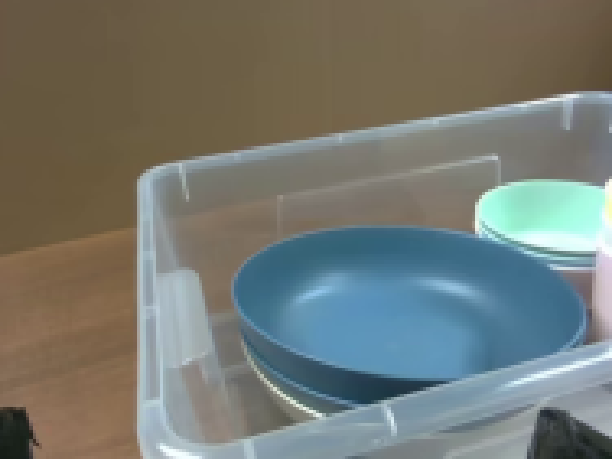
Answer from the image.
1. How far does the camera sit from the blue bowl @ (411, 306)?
14.8 in
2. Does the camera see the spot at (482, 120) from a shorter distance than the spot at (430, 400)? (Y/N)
N
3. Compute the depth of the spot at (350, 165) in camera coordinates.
15.9 in
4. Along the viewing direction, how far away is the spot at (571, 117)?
17.6 in
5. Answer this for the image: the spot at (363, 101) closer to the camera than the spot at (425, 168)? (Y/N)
N
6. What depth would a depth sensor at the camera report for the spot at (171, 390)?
6.9 in
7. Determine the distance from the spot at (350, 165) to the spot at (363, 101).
10.5 in
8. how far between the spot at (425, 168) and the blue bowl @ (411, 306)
4.6 in
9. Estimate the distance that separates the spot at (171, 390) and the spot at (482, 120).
13.5 in
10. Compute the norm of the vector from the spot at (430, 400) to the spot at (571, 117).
14.7 in
